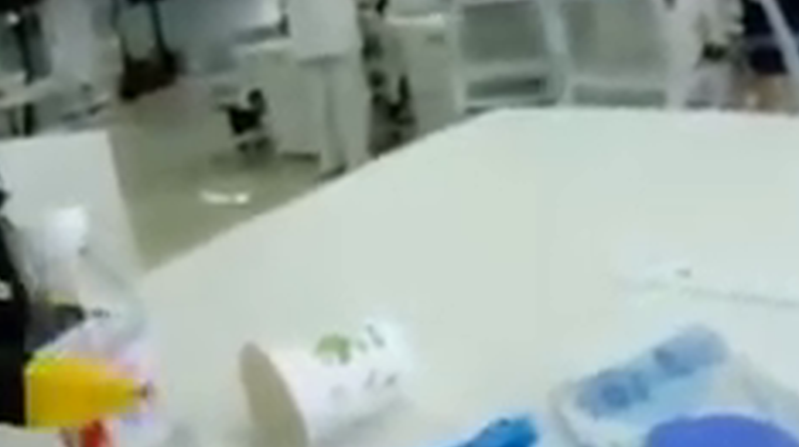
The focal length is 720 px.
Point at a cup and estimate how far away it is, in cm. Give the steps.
Position in the image: (322, 383)
Opposite edges: (319, 340), (337, 441)
Size in the image = √((337 - 319)² + (441 - 340)²) = 103 px
Physical size ≈ 5.5 cm
Distance = focal length · physical size / size in the image = 720 · 5.5 / 103 = 38.4 cm
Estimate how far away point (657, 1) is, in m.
2.427
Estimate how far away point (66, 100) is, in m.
4.906
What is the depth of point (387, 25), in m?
3.624
